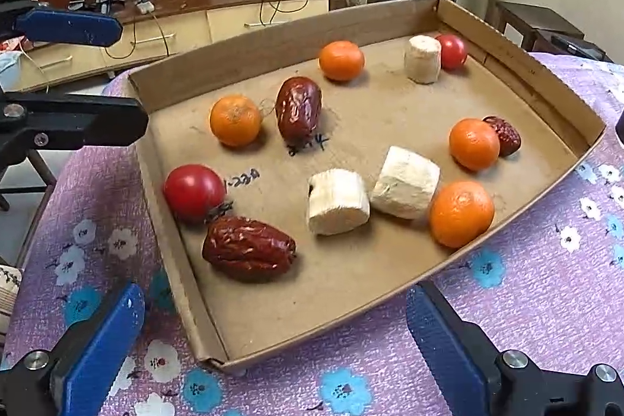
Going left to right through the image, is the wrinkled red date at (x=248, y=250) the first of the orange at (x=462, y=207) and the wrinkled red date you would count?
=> yes
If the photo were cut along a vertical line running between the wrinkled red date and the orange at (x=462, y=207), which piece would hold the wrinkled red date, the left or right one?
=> left
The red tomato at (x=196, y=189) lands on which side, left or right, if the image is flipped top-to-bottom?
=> left
